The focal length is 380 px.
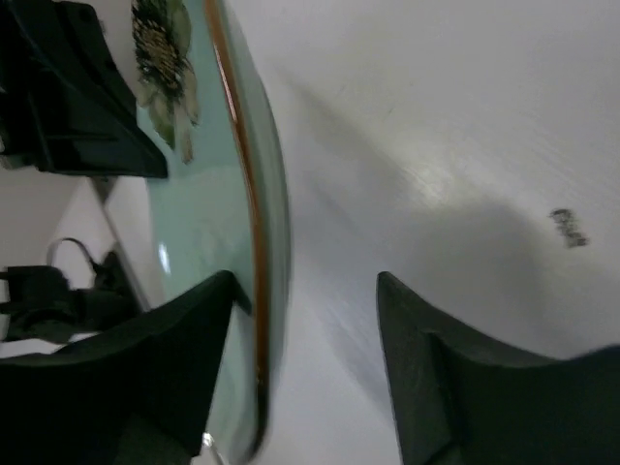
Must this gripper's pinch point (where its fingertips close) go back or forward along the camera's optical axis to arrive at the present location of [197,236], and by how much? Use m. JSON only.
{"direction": "forward", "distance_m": 0.041}

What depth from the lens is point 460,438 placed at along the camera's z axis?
64 mm

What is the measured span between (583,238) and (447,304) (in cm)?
10.0

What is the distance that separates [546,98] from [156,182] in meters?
0.28

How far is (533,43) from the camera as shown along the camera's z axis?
0.28m

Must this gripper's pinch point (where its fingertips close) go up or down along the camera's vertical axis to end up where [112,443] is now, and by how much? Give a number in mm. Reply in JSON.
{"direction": "down", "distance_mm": 19}

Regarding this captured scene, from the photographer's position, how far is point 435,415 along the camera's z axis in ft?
0.23

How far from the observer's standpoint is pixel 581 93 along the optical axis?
25.7 cm

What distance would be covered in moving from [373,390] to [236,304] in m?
0.21

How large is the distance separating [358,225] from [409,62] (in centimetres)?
15.3

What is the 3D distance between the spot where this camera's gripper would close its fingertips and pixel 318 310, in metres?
0.21

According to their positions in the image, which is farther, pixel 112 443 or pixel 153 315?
pixel 153 315

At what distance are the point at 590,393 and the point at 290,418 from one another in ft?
1.19

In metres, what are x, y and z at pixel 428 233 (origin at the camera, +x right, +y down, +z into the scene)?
(0.088, 0.003, 0.305)

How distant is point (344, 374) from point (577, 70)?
292mm

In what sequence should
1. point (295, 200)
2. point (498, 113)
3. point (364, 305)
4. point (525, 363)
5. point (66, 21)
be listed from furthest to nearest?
point (295, 200)
point (364, 305)
point (498, 113)
point (66, 21)
point (525, 363)

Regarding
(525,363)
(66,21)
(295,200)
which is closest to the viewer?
(525,363)

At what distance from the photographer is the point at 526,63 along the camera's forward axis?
28.1 cm

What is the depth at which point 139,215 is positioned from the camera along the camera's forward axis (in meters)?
0.57

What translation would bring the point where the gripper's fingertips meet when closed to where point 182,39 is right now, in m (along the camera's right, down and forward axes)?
(-0.050, -0.098, 0.006)

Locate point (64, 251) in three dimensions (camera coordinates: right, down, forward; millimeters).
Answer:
(-477, 41, 706)

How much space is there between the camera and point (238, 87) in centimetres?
12.6

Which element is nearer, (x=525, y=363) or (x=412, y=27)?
(x=525, y=363)

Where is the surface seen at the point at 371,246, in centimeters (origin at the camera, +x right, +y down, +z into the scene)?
(4.6, 1.5, 33.4)

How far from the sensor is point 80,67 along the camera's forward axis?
22.2 centimetres

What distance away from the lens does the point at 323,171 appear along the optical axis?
37.8 cm
